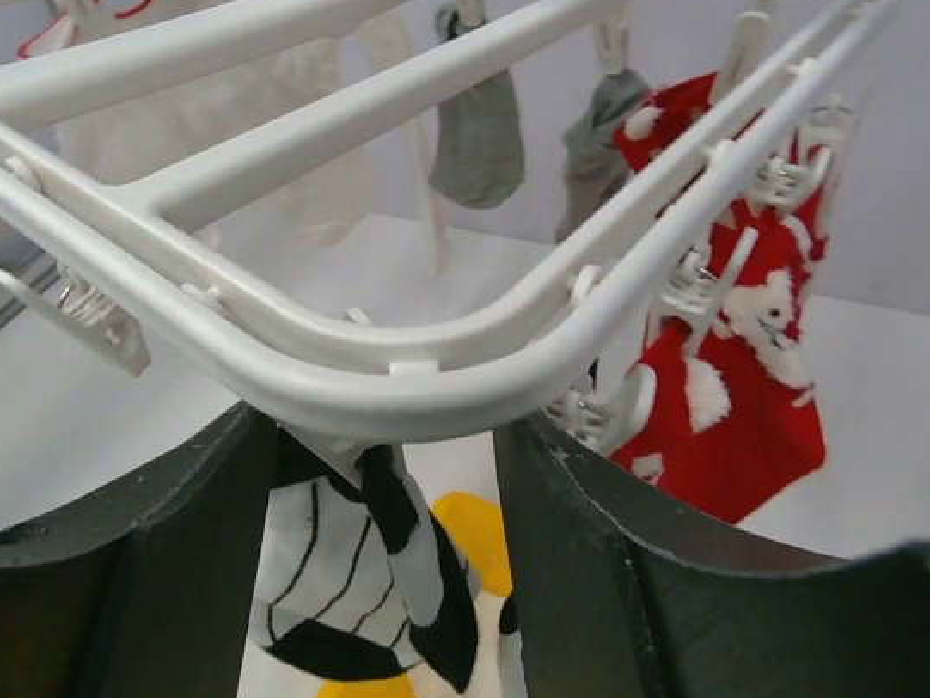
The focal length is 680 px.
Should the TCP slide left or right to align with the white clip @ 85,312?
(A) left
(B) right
A
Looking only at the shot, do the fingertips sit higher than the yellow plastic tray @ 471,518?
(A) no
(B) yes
B
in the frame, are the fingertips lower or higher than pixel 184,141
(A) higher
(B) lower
B
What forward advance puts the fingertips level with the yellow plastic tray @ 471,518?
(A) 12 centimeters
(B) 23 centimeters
A
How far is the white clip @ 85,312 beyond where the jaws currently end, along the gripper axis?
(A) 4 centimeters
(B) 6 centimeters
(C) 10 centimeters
A
